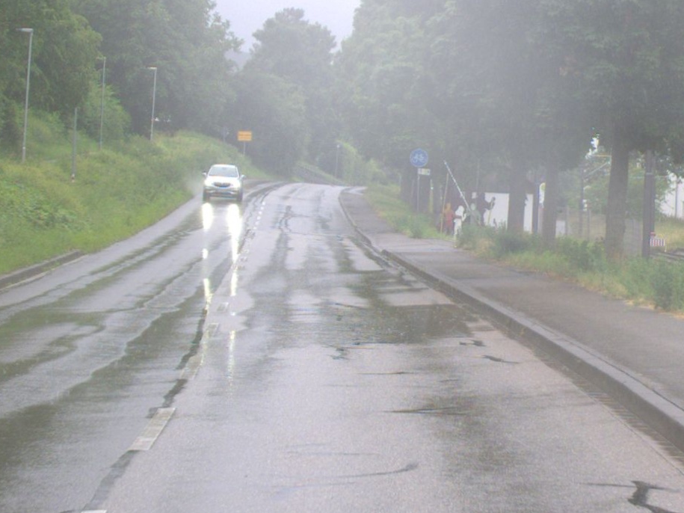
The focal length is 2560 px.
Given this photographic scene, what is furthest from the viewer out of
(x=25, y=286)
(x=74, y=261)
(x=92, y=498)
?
(x=74, y=261)

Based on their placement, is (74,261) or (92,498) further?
(74,261)

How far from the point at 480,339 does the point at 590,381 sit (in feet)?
19.3

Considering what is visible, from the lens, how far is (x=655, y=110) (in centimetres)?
4313

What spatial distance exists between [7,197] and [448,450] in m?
40.0

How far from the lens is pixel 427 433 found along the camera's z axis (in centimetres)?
1666

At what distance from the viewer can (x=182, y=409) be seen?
1822 centimetres

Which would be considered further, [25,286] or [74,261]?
[74,261]

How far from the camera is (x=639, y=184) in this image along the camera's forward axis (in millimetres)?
44414

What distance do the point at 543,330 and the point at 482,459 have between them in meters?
13.2

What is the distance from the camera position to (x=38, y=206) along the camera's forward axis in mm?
56988

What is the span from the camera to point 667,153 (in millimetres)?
43670

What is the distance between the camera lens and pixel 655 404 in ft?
58.2

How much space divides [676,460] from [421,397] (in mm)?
4574

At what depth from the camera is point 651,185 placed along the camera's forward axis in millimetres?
44415

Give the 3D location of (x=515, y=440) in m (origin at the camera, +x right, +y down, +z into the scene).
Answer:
(1.12, 1.18, 16.48)

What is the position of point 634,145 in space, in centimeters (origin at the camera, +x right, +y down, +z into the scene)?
(523, -197, 4570)

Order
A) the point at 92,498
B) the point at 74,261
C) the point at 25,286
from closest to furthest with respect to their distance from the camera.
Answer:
the point at 92,498 → the point at 25,286 → the point at 74,261

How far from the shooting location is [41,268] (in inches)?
1692

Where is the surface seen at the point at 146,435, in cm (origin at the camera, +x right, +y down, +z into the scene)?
(-123, 112, 1618)

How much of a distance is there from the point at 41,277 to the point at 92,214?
20.4 m

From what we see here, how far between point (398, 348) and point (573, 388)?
5.57 meters
